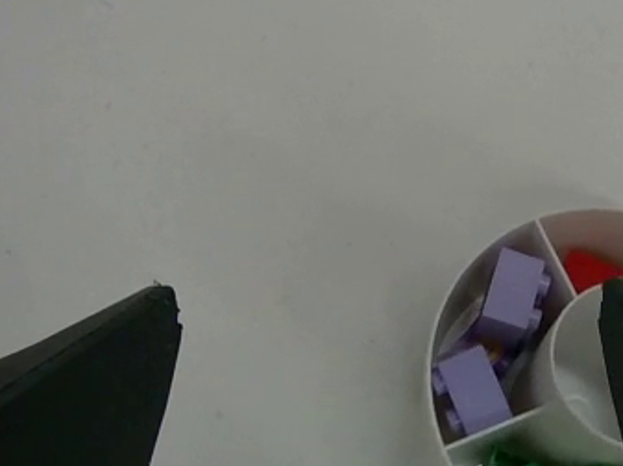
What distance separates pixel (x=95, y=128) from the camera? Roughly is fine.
0.45 m

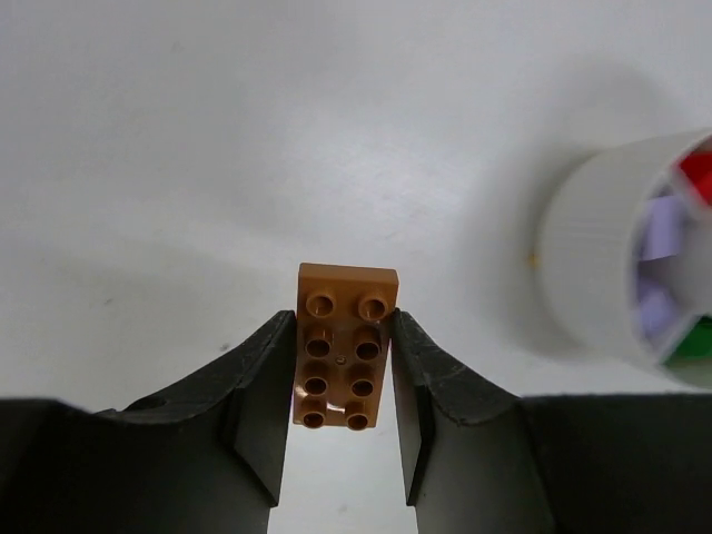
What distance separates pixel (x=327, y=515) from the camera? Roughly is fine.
0.30 m

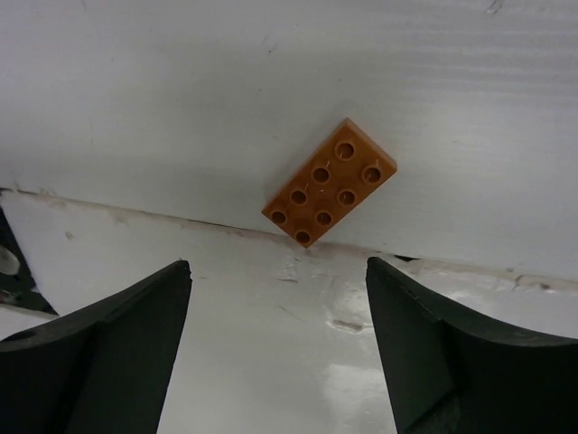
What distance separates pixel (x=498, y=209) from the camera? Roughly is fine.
0.16 m

